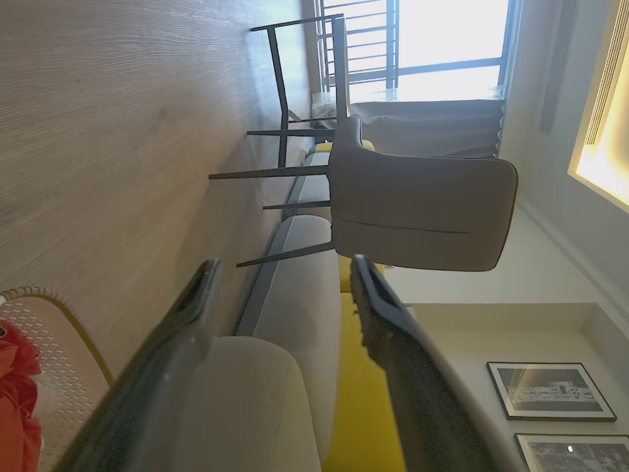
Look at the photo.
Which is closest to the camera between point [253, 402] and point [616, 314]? Point [253, 402].
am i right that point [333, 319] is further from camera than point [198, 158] Yes.
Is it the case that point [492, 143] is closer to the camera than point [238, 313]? No.
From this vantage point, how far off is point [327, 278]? 1.47 m.
